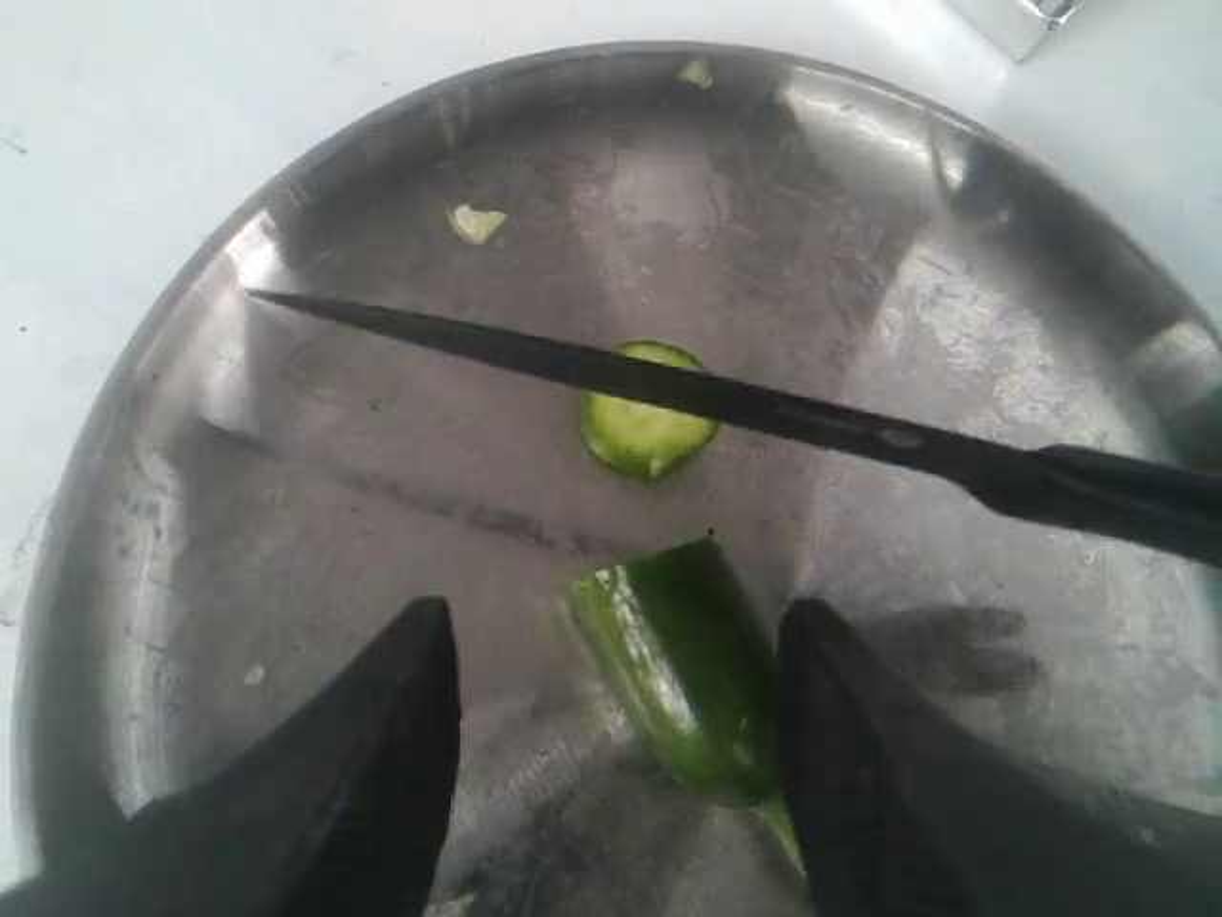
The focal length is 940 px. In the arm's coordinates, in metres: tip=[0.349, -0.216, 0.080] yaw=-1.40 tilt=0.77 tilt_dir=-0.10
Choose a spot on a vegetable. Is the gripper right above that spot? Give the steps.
Vegetable: pixel (688, 660)
Spot straight below the gripper: (539, 703)
Offset right in the image ≈ 0.019 m
Offset up in the image ≈ 0.005 m
Image right, in the arm's axes = (cos(yaw), sin(yaw)) = (cos(-1.40), sin(-1.40)) = (0.170, -0.985)
Image up, in the arm's axes = (-sin(yaw), cos(yaw)) = (0.985, 0.170)
Move = offset right × image right + offset up × image up = 0.019 × (0.170, -0.985) + 0.005 × (0.985, 0.170) = (0.008, -0.018) m
Goal = tip + move = (0.349, -0.216) + (0.008, -0.018) = (0.357, -0.234) m
Length of the move = √(0.008² + (-0.018)²) = 0.01970 m
Lined up (within 0.02 m)? 0.01970 < 0.02, so yes
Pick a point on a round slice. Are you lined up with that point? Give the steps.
Round slice: pixel (646, 413)
Spot straight below the gripper: (539, 703)
Offset right in the image ≈ 0.017 m
Offset up in the image ≈ 0.054 m
Image right, in the arm's axes = (cos(yaw), sin(yaw)) = (cos(-1.40), sin(-1.40)) = (0.170, -0.985)
Image up, in the arm's axes = (-sin(yaw), cos(yaw)) = (0.985, 0.170)
Move = offset right × image right + offset up × image up = 0.017 × (0.170, -0.985) + 0.054 × (0.985, 0.170) = (0.056, -0.008) m
Goal = tip + move = (0.349, -0.216) + (0.056, -0.008) = (0.405, -0.224) m
Length of the move = √(0.056² + (-0.008)²) = 0.057 m
Lined up (within 0.02 m)? 0.057 ≥ 0.02, so no
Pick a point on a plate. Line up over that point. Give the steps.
Plate: pixel (191, 497)
Spot straight below the gripper: (539, 703)
Offset right in the image ≈ -0.063 m
Offset up in the image ≈ 0.034 m
Image right, in the arm's axes = (cos(yaw), sin(yaw)) = (cos(-1.40), sin(-1.40)) = (0.170, -0.985)
Image up, in the arm's axes = (-sin(yaw), cos(yaw)) = (0.985, 0.170)
Move = offset right × image right + offset up × image up = -0.063 × (0.170, -0.985) + 0.034 × (0.985, 0.170) = (0.023, 0.068) m
Goal = tip + move = (0.349, -0.216) + (0.023, 0.068) = (0.372, -0.148) m
Length of the move = √(0.023² + 0.068²) = 0.072 m
Lined up to begin with (within 0.02 m)? 0.072 ≥ 0.02, so no
